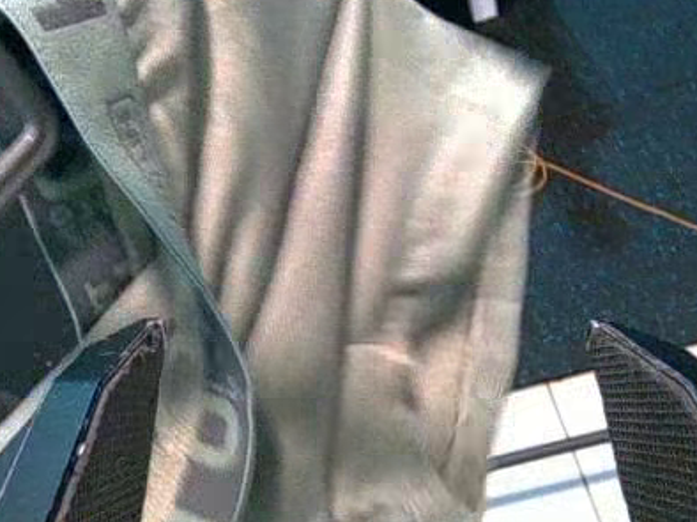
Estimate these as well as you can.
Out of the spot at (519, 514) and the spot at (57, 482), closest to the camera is the spot at (57, 482).
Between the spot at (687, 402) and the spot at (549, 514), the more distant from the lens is the spot at (549, 514).
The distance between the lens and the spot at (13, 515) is 7 cm.
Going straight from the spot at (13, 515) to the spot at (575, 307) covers 87 cm.
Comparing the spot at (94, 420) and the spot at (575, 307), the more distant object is the spot at (575, 307).
